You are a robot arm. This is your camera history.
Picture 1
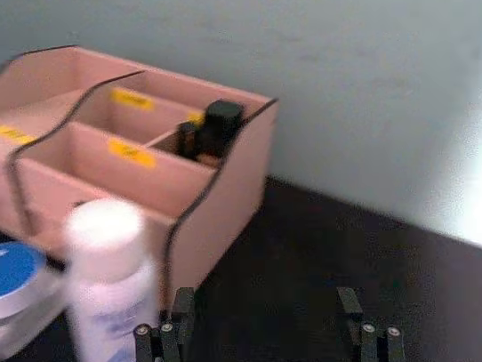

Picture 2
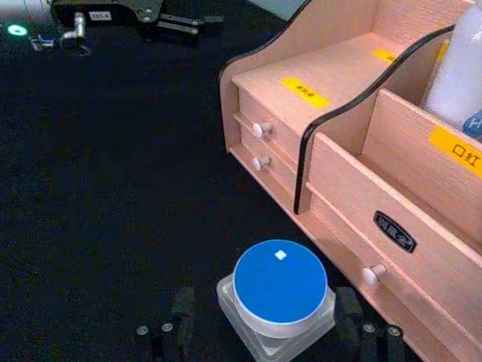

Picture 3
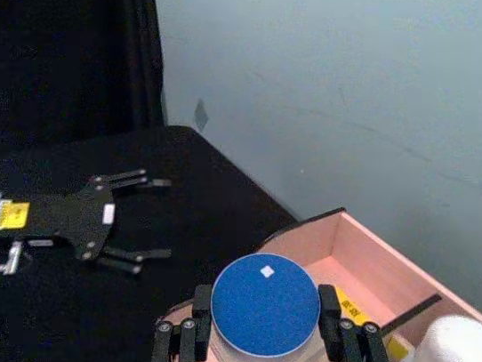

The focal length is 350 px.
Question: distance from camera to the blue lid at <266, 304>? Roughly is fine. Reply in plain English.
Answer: 0.15 m.

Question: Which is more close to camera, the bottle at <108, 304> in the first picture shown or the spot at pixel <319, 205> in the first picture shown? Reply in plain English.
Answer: The bottle at <108, 304> in the first picture shown is in front.

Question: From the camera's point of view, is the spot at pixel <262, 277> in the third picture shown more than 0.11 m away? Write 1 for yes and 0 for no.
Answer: 1

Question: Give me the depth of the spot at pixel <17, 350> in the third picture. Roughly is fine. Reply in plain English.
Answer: I'd estimate 0.34 m.

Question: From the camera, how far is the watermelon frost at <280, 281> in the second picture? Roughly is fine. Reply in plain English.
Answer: It's about 0.20 m away.

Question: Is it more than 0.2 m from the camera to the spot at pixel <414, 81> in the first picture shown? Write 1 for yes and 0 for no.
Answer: 1

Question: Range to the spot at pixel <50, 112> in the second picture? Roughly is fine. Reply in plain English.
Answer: 0.42 m.

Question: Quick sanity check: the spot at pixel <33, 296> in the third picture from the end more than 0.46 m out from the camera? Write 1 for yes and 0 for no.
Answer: 0

